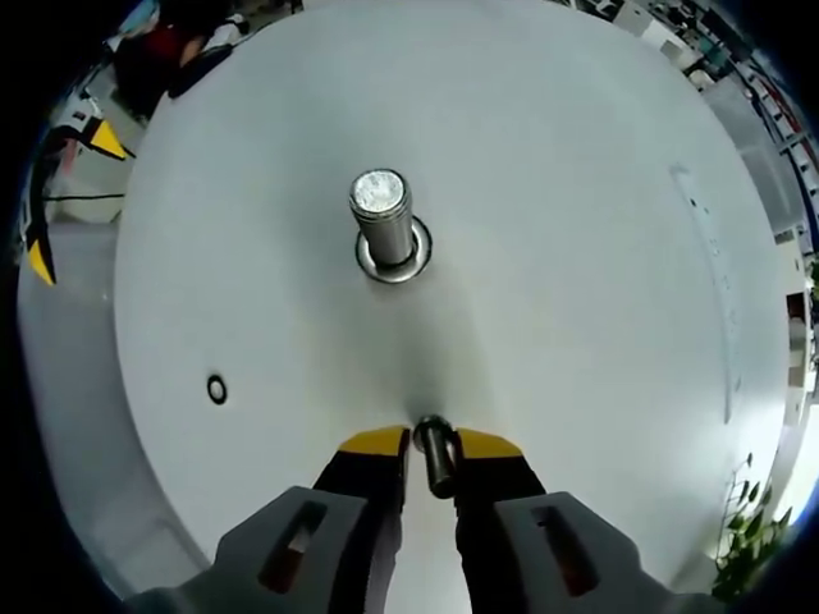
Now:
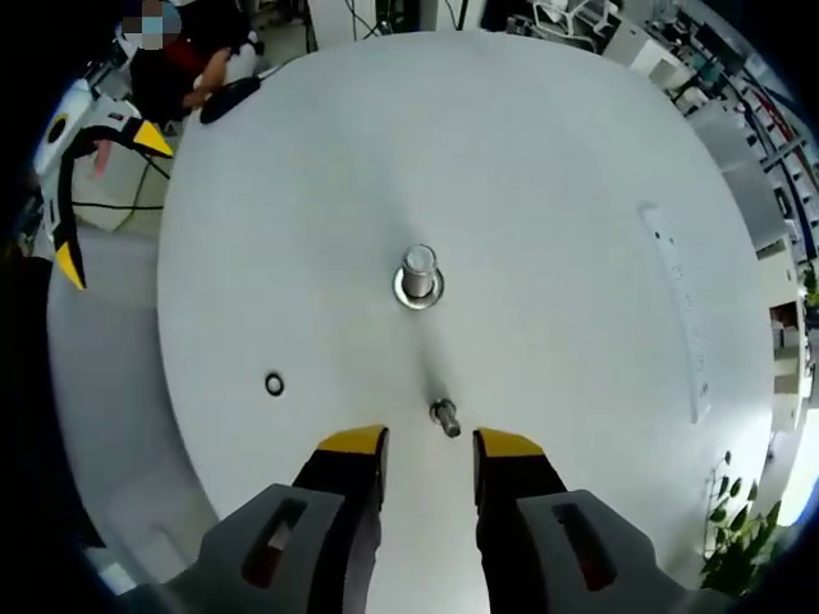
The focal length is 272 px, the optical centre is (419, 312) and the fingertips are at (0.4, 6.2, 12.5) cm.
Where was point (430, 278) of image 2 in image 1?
[407, 233]
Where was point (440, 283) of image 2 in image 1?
[427, 245]
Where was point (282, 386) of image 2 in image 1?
[225, 392]
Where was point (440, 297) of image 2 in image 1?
[427, 265]
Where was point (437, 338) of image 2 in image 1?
[424, 324]
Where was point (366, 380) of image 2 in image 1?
[326, 384]
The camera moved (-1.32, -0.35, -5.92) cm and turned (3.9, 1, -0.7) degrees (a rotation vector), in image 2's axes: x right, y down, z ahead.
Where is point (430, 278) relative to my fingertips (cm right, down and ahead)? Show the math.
In image 1: (407, 233)
Lens distortion: small
Without the rotation = (407, 233) rotated by (-3.9, -1, 0.7) degrees = (403, 252)
Parallax in x = 403 − 430 = -27 px
Pixels from centre = 403 − 419 = -16 px
Depth = (focal length × move right − pixels from centre × move ahead) ÷ parallax = (272 × (-1.32) − (-16) × (-5.92)) ÷ (-27) = (-359.04 − 94.72) ÷ (-27) = -453.76 ÷ (-27) = 16.8 cm
Right of the camera = (x − centre x) × depth ÷ focal length = (430 − 419) × 16.8 ÷ 272 = 0.7 cm
Down from the camera = (y − centre y) × depth ÷ focal length = (278 − 312) × 16.8 ÷ 272 = -2.1 cm
Offset = (right, down, depth) − fingertips = (0.7, -2.1, 16.8) − (0.4, 6.2, 12.5) = (0.3, -8.3, 4.3) cm
Would closing now pinch that exact spot? no
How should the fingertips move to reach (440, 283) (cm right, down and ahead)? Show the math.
In image 1: (427, 245)
Lens distortion: small
Without the rotation = (427, 245) rotated by (-3.9, -1, 0.7) degrees = (423, 264)
Parallax in y = 264 − 283 = -19 px
Pixels from centre = 264 − 312 = -48 px
Depth = (focal length × move down − pixels from centre × move ahead) ÷ parallax = (272 × (-0.35) − (-48) × (-5.92)) ÷ (-19) = (-95.2 − 284.16) ÷ (-19) = -379.36 ÷ (-19) = 20.0 cm
Right of the camera = (x − centre x) × depth ÷ focal length = (440 − 419) × 20.0 ÷ 272 = 1.5 cm
Down from the camera = (y − centre y) × depth ÷ focal length = (283 − 312) × 20.0 ÷ 272 = -2.1 cm
Offset = (right, down, depth) − fingertips = (1.5, -2.1, 20.0) − (0.4, 6.2, 12.5) = (1.1, -8.3, 7.5) cm
Would closing now pinch that exact spot? no
